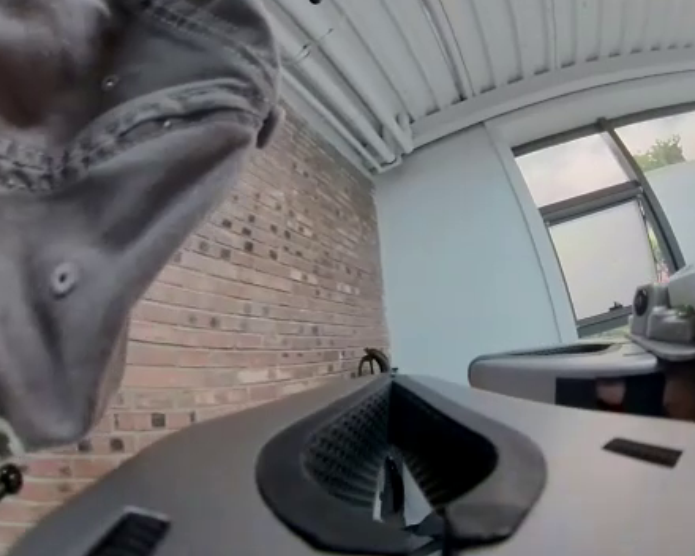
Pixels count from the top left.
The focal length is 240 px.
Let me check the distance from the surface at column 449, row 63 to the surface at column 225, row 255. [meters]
1.849 m
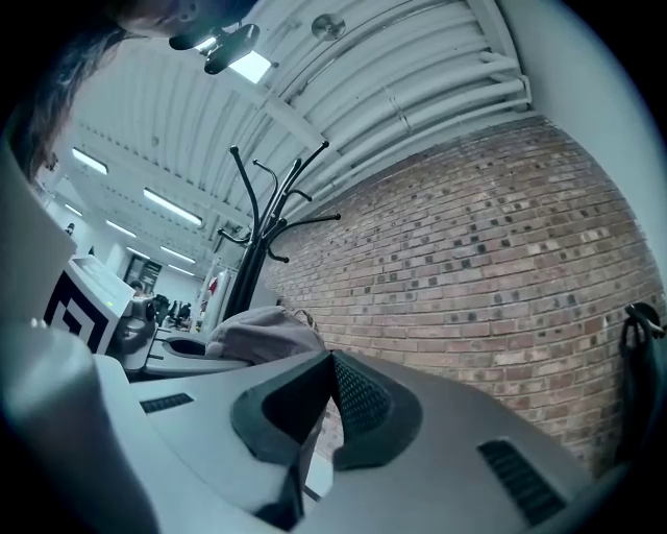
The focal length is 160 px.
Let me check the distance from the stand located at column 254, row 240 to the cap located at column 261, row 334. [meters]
0.310 m
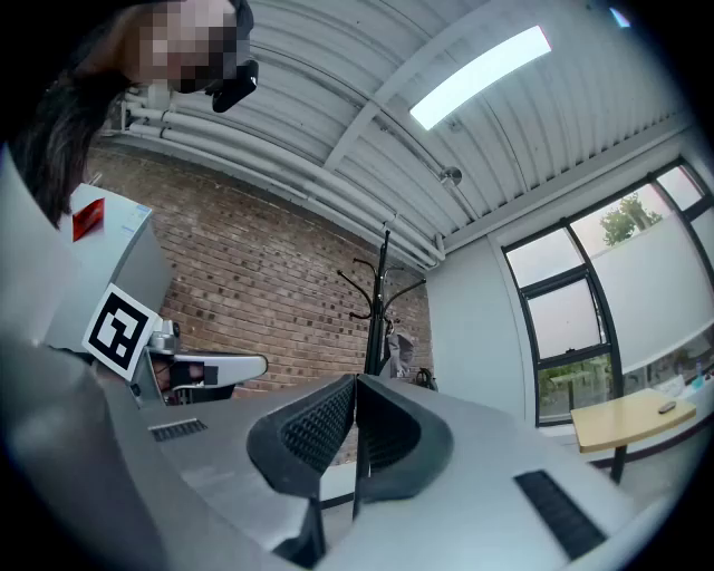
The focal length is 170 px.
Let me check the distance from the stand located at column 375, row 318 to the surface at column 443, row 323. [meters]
1.746 m
